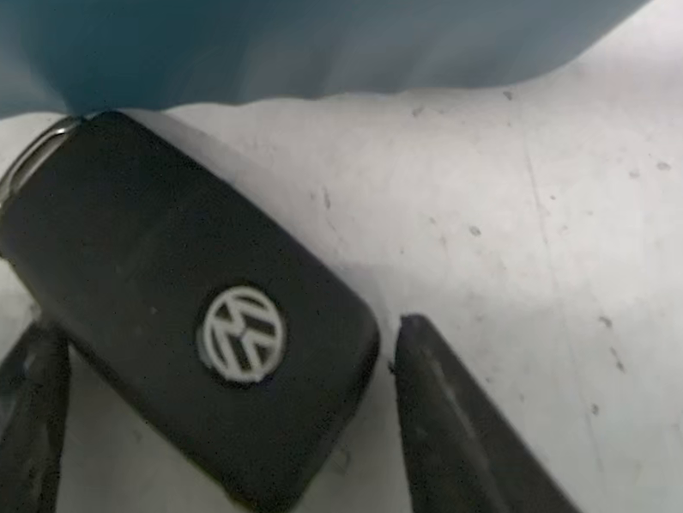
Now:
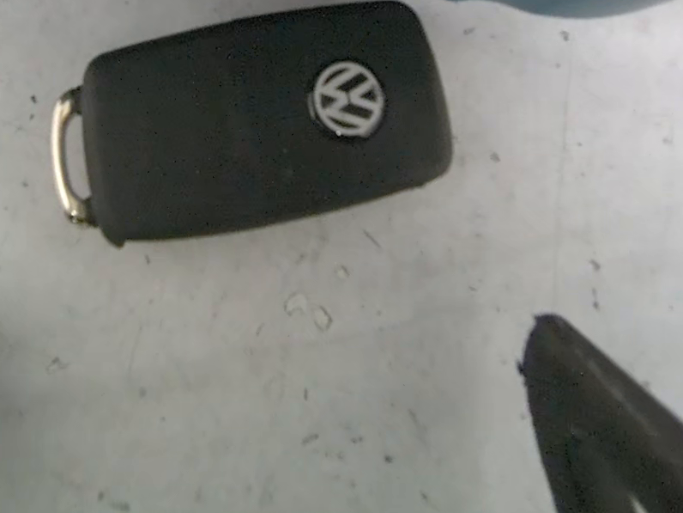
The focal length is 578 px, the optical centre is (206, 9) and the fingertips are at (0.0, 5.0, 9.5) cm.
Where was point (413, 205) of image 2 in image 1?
[406, 302]
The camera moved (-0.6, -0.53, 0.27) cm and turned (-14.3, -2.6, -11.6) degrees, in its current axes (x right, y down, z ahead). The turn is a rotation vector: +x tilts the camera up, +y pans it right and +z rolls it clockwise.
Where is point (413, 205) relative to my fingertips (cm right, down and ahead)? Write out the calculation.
Match in image 1: (406, 302)
Lens distortion: small, but non-square pixels can throw off triangulation
Depth ≈ 10.2 cm
Right of the camera ≈ 3.6 cm
Down from the camera ≈ 3.2 cm
Offset = (right, down, depth) − fingertips = (3.6, 3.2, 10.2) − (0.0, 5.0, 9.5) = (3.6, -1.8, 0.7) cm
Between the fingers? maybe
